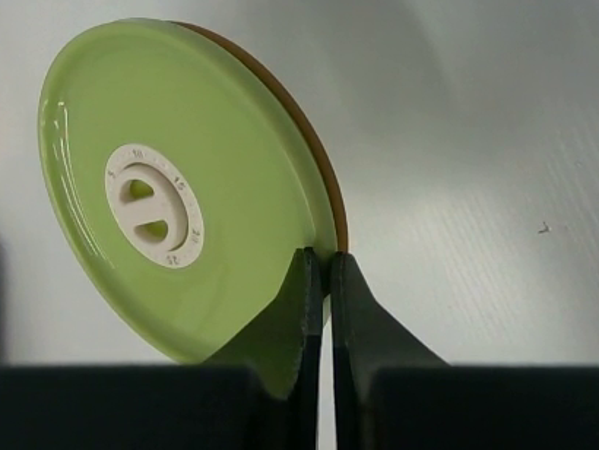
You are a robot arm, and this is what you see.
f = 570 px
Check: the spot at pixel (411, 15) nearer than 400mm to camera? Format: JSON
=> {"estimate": true}
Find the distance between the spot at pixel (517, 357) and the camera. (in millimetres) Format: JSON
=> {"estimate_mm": 238}
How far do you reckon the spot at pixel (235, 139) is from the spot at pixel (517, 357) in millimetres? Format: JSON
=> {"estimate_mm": 160}
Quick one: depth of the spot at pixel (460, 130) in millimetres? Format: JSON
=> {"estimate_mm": 217}
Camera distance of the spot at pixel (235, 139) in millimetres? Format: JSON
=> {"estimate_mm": 151}
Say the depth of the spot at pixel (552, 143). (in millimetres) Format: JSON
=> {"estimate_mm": 200}
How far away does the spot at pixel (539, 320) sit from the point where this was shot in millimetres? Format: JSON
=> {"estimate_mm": 227}
